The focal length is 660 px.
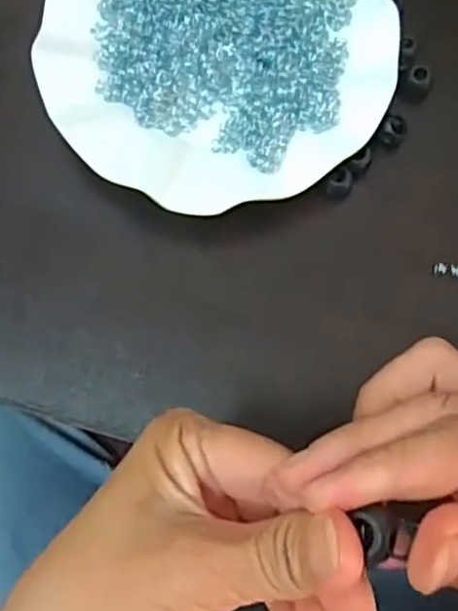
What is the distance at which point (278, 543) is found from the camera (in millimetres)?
192

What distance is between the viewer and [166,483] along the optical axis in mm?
215

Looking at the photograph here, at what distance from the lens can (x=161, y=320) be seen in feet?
1.057

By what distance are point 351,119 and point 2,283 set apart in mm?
192

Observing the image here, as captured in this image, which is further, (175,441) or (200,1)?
(200,1)

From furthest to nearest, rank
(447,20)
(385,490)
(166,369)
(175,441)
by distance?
1. (447,20)
2. (166,369)
3. (175,441)
4. (385,490)

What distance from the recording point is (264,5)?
34.3 centimetres

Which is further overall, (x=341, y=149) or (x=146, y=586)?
(x=341, y=149)

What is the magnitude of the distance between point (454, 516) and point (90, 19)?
0.980ft

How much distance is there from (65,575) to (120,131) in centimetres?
21.3

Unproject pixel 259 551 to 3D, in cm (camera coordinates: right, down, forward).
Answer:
(0.9, 6.7, 19.1)

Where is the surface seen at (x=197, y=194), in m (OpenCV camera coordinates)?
(-0.015, -0.054, 0.318)

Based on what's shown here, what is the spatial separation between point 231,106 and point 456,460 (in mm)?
221

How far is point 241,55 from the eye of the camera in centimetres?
34.1

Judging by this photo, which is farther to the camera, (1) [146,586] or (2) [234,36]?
(2) [234,36]

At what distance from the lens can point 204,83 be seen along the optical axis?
13.47 inches

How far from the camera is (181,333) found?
1.048 ft

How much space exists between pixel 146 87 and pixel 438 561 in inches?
10.47

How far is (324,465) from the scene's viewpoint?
0.638 ft

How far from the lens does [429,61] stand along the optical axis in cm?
40.2

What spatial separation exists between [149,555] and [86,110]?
227 millimetres

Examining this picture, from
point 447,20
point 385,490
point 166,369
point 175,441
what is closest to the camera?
point 385,490

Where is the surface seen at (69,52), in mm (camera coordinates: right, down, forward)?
(-84, -134, 339)
